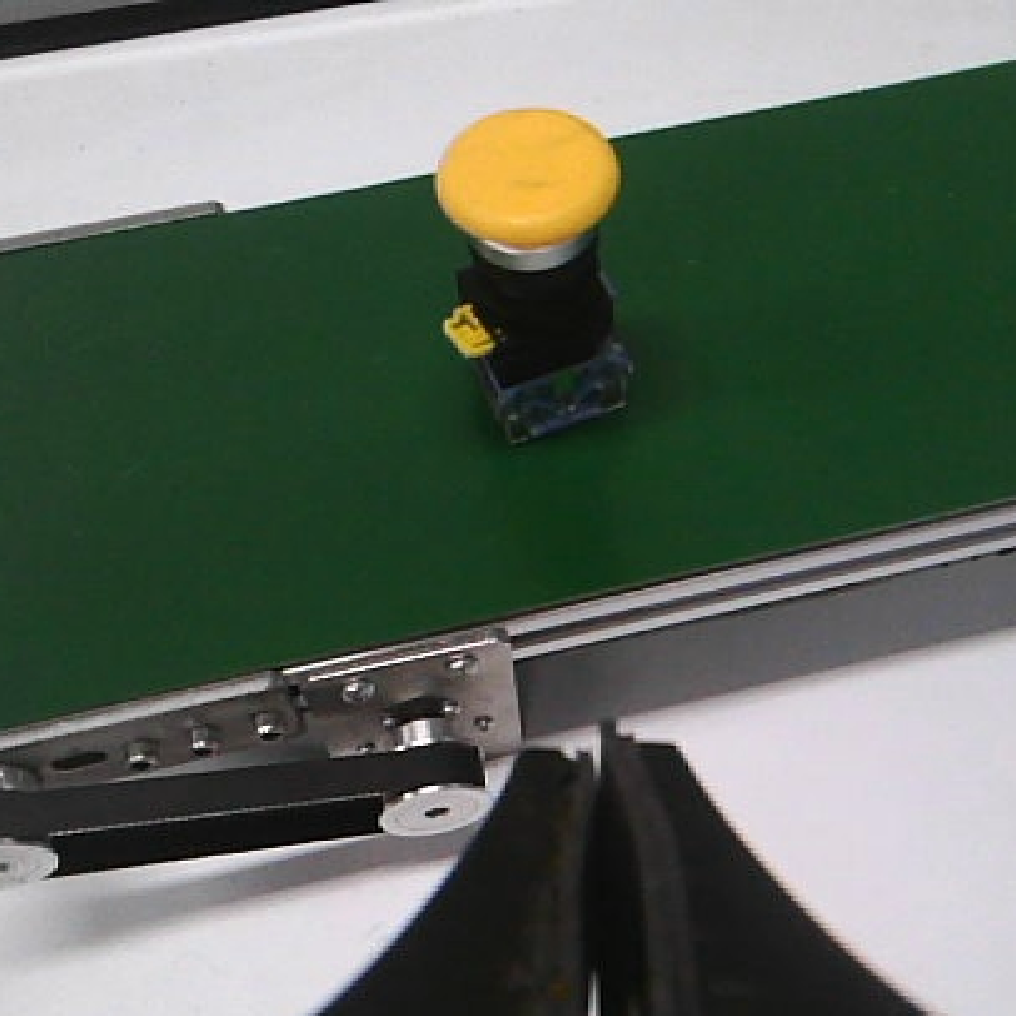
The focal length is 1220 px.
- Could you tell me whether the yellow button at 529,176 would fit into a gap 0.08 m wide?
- Yes.
